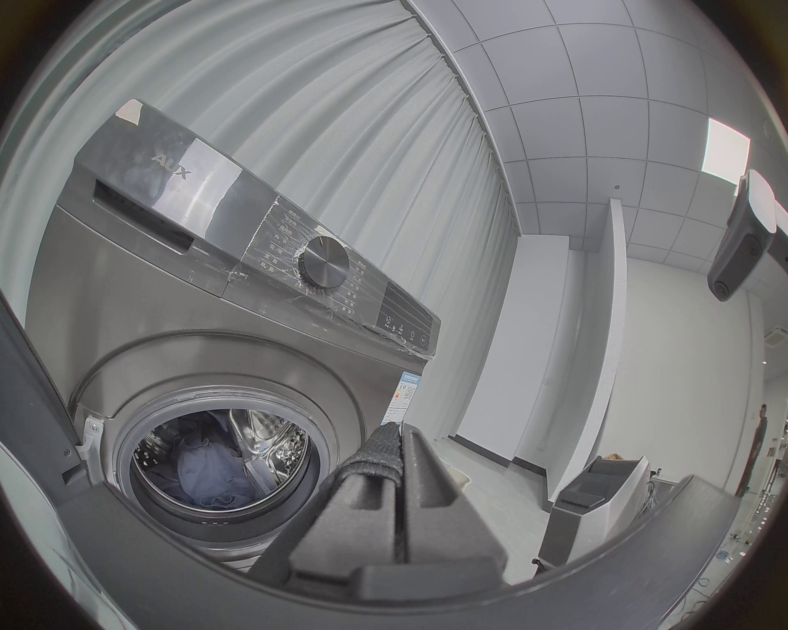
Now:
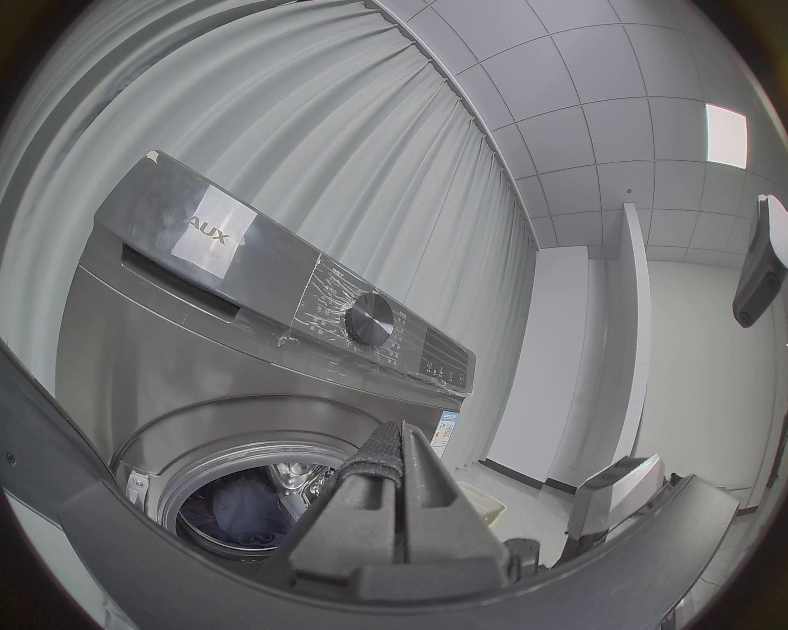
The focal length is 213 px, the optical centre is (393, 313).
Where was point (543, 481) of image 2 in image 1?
[510, 460]
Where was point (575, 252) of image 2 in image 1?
[556, 240]
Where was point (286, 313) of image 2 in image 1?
[238, 248]
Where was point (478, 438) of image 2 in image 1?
[449, 413]
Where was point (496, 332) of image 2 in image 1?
[471, 310]
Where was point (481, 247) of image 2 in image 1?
[462, 224]
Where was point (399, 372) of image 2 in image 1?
[355, 322]
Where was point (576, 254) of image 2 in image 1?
[557, 243]
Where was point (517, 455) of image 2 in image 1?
[486, 433]
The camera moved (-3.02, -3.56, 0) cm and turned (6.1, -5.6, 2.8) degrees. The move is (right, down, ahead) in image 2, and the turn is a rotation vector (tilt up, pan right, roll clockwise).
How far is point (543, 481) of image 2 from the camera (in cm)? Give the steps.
In image 1: (510, 460)
Lens distortion: too large to triangulate
Estimated depth ~ 150.0 cm
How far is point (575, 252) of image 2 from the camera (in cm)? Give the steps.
In image 1: (556, 240)
Lens distortion: too large to triangulate
Estimated depth ~ 228.3 cm
